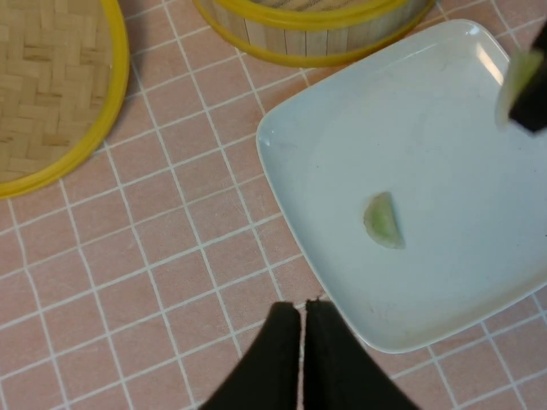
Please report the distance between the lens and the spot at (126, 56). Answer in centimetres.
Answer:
46.4 cm from the camera.
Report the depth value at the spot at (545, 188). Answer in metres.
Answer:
0.424 m.
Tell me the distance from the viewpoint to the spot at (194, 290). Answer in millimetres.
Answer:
Looks like 432 mm.
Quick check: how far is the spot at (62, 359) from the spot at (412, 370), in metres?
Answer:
0.281 m
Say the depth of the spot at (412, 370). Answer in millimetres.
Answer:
It's roughly 401 mm from the lens.
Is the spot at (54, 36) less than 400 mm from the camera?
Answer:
no
